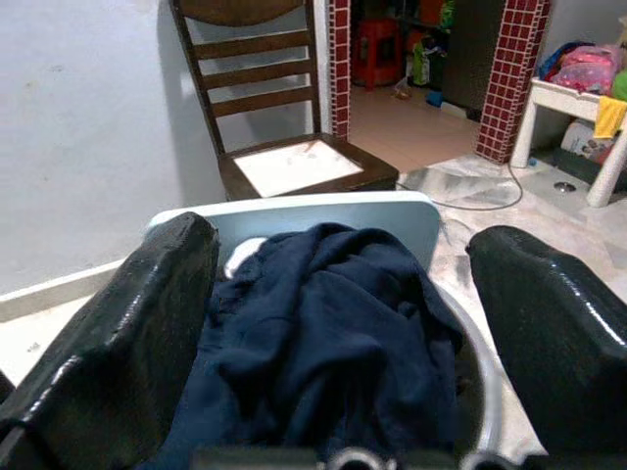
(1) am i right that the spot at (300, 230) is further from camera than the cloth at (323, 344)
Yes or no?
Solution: yes
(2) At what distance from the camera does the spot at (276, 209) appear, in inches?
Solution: 20.6 inches
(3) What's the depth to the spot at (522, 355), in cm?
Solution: 8.3 centimeters
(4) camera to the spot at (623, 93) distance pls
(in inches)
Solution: 57.5 inches
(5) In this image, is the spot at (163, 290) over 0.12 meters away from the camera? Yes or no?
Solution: no
